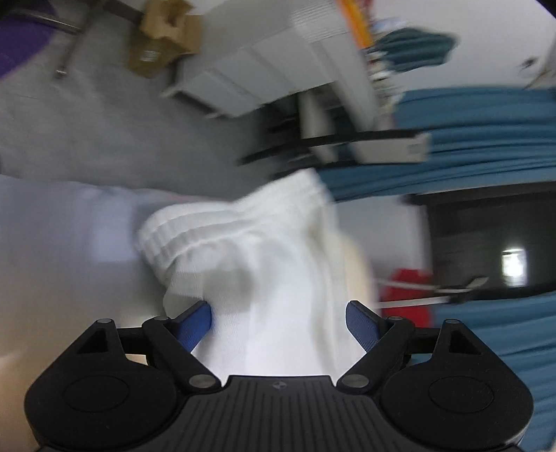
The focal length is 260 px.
The image puts point (178, 142) at a depth of 106.7 cm.
Depth-wise, of point (286, 48) and point (392, 142), the nearer is point (286, 48).
The distance from the camera to point (215, 145) comes out to 130.0 cm.
Between point (364, 201) and point (356, 141), the one lying at greater depth is point (364, 201).
Seen from the camera, point (486, 116) lies at a depth of 138.3 cm.
Measured in 3D, the distance from point (286, 48) to point (392, 142) is 65.4 cm.
